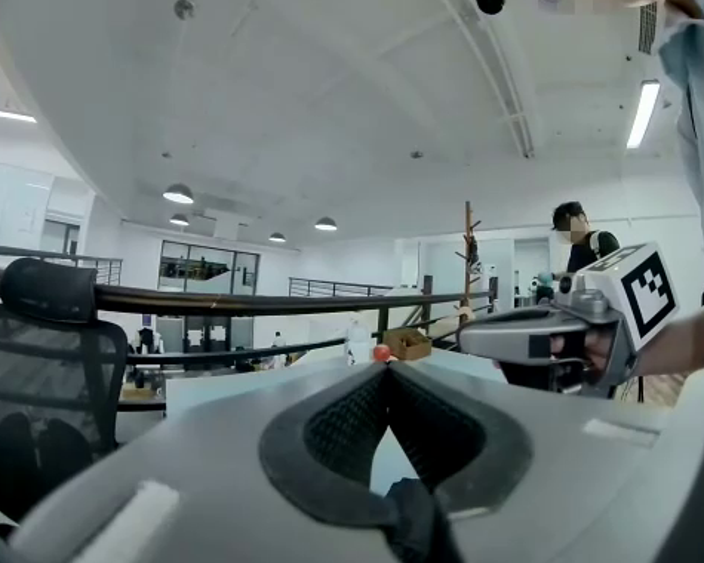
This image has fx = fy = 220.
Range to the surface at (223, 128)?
3.07 m.
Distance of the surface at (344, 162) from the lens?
4.23 m.
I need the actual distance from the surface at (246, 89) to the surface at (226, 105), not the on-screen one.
0.50 m.
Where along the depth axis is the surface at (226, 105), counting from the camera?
2.59 m.
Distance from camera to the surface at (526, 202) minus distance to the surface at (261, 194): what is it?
-2.54 m.
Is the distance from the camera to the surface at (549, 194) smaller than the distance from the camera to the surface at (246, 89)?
Nope.
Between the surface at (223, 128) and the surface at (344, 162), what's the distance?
2.37 m.
